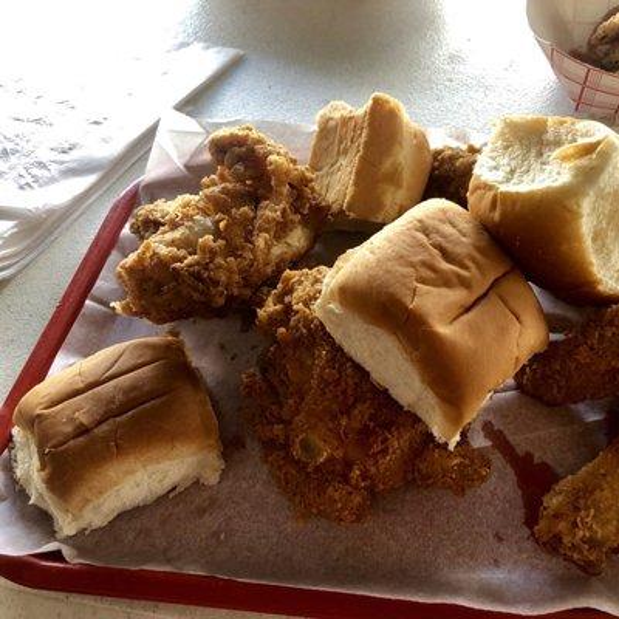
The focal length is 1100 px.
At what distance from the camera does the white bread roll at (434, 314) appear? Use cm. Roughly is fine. 42
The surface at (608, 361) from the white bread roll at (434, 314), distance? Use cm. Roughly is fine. 9
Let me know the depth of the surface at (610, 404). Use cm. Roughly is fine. 49
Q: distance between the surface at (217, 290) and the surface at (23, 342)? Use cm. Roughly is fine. 12
